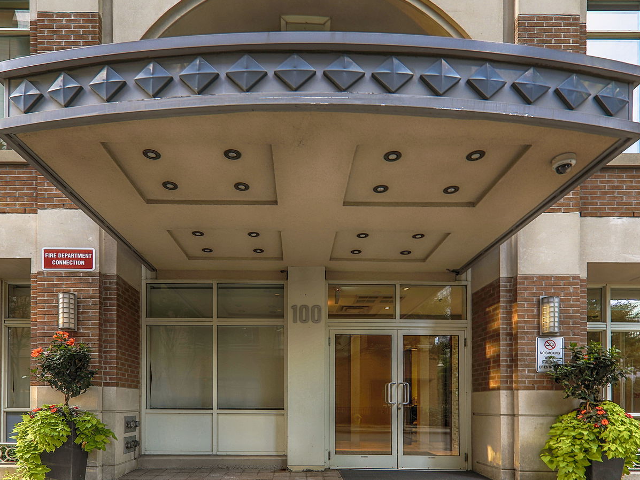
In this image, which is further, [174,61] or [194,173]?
[194,173]

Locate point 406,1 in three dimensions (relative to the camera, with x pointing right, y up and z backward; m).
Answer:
(1.29, 3.55, -10.14)

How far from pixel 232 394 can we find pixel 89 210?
456 centimetres

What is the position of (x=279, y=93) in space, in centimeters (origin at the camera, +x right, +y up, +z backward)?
(-34, 122, -568)

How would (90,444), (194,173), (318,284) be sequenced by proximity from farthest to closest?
(318,284)
(90,444)
(194,173)

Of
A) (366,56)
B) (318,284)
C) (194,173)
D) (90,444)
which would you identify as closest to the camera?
(366,56)

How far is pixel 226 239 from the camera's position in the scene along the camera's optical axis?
31.2 feet

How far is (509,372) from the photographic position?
992cm

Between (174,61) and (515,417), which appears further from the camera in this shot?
(515,417)

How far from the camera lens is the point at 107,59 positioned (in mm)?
5930

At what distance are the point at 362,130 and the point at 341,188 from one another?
4.51 ft

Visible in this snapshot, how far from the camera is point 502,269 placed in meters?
10.1

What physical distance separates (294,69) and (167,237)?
14.1 ft

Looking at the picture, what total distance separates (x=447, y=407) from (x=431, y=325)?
4.40ft

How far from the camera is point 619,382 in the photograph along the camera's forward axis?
11232mm

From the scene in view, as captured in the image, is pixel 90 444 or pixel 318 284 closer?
pixel 90 444

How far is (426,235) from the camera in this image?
9.30 metres

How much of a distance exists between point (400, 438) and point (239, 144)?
6655 millimetres

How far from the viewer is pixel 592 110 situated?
6.10m

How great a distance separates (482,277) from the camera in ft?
35.9

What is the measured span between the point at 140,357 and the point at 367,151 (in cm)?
635

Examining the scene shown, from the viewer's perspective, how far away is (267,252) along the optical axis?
10.3 metres

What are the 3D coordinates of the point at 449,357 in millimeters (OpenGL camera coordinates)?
(2152, -1962, -11450)
